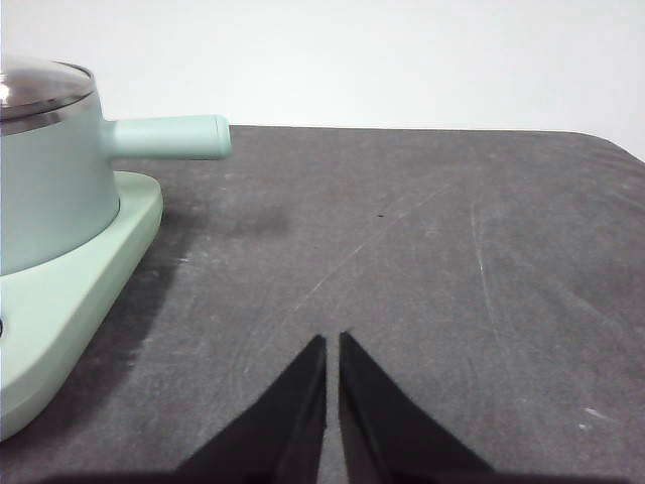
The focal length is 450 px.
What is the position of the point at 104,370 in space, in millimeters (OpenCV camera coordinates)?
(-137, 79, 277)

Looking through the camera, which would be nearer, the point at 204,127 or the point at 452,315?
the point at 204,127

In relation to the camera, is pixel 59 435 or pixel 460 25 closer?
pixel 59 435

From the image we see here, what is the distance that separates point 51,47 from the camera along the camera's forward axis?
0.65 m

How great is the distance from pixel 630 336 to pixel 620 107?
0.52 meters

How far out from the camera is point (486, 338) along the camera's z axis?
313 millimetres

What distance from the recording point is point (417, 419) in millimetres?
79

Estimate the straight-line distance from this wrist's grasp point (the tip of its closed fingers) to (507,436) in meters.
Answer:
0.18

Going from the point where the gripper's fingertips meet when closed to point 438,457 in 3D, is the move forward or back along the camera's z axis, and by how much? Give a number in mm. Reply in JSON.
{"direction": "back", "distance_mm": 54}

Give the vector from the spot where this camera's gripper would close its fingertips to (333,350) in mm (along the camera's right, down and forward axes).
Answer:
(1, 43, 176)

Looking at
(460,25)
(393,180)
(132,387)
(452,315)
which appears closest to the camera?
(132,387)

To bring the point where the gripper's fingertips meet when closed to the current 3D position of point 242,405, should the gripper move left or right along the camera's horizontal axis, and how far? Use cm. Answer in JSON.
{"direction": "left", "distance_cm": 5.1}

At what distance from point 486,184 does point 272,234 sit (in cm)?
27.3

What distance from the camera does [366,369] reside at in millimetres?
99

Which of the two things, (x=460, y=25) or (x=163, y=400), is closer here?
(x=163, y=400)

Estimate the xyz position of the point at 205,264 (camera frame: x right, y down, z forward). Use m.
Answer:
(-0.104, 0.020, 0.378)

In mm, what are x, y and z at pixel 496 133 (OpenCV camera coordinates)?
(259, -167, 712)

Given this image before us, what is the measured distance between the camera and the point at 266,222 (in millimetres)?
444

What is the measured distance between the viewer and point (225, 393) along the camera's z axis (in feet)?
0.87

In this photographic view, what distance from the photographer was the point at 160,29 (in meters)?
0.64

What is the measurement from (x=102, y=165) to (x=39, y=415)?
15.5cm

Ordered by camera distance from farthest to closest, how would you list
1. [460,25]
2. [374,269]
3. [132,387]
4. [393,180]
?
1. [460,25]
2. [393,180]
3. [374,269]
4. [132,387]

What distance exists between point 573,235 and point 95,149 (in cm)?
41.7

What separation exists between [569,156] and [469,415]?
1.636 ft

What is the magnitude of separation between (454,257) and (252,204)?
0.21 metres

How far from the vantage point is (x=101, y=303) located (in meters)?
0.27

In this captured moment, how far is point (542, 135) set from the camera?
0.71m
